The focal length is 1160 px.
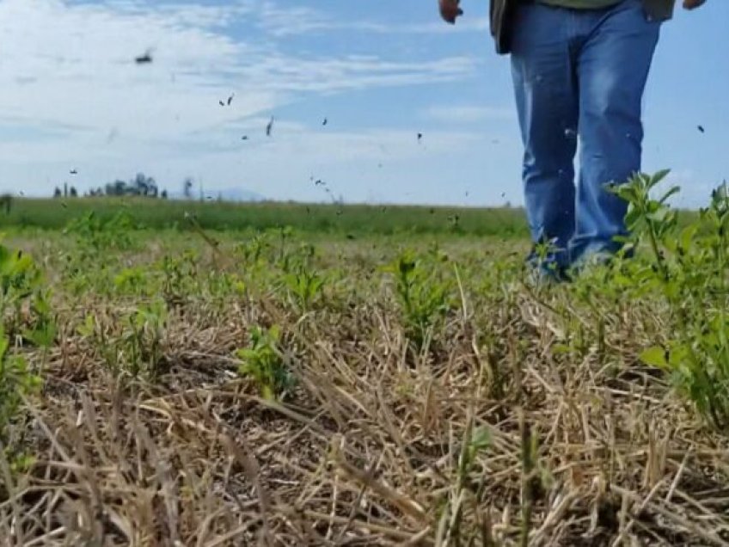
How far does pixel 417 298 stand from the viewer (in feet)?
8.61

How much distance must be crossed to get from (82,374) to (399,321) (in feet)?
2.48

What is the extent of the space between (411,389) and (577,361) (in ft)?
1.38

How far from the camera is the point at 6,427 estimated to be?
1.88 metres

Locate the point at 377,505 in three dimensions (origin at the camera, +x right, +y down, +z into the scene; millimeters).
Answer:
(19, 329, 1641)

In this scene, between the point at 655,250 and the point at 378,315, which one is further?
the point at 378,315

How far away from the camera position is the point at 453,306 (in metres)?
2.98

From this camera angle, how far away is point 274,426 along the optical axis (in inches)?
81.2

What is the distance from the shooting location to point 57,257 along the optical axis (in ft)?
19.0

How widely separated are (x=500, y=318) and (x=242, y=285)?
2.32 ft

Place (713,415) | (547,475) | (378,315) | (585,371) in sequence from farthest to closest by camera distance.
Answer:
(378,315)
(585,371)
(713,415)
(547,475)

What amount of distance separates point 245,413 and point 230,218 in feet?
38.9

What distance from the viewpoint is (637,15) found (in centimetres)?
478

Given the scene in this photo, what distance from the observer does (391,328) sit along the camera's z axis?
8.82 ft

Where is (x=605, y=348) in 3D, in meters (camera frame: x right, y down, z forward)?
(0.50, 0.16, 2.39)

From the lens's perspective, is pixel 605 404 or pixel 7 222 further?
pixel 7 222

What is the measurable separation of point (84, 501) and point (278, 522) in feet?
0.85

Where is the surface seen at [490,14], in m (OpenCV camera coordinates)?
(0.58, -1.19, 5.30)

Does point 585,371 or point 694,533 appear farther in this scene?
point 585,371

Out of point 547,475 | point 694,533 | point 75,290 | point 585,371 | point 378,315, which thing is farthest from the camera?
point 75,290

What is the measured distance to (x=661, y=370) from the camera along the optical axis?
94.3 inches

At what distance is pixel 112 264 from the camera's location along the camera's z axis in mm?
5375

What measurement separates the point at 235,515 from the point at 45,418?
545 millimetres
